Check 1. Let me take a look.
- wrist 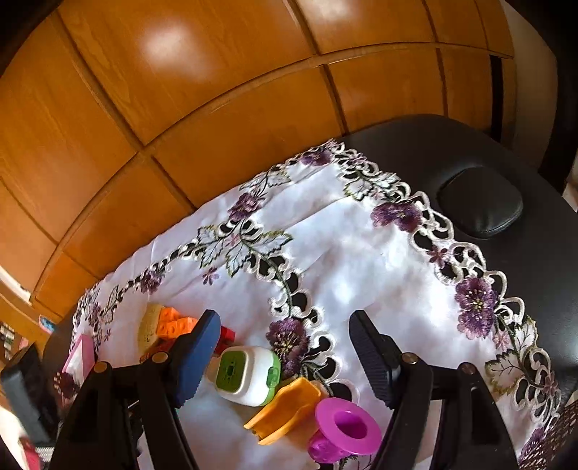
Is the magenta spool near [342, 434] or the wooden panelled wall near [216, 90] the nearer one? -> the magenta spool
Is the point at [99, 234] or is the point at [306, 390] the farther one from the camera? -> the point at [99, 234]
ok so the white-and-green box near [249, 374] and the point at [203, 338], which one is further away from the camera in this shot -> the white-and-green box near [249, 374]
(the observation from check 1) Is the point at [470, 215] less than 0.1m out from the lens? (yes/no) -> no
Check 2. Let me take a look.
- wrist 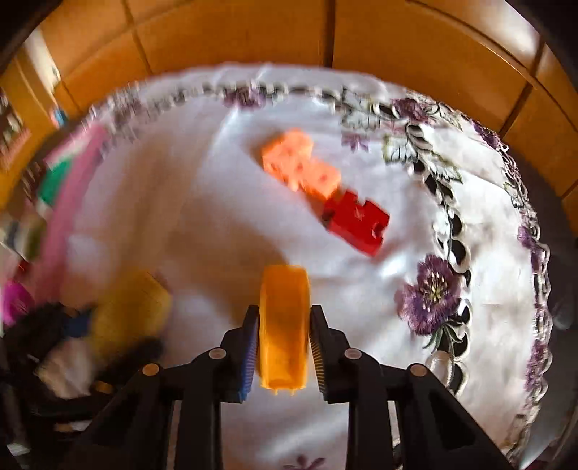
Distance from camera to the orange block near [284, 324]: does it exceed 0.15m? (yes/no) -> no
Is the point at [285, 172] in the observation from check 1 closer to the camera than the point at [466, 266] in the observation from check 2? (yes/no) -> no
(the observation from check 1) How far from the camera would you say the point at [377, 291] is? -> 0.195m
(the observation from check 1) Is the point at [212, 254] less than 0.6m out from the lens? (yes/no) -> yes
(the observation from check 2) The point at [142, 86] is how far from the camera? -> 0.287m
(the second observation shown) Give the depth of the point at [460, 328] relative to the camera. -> 0.117m
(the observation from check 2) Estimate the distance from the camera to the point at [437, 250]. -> 0.141m
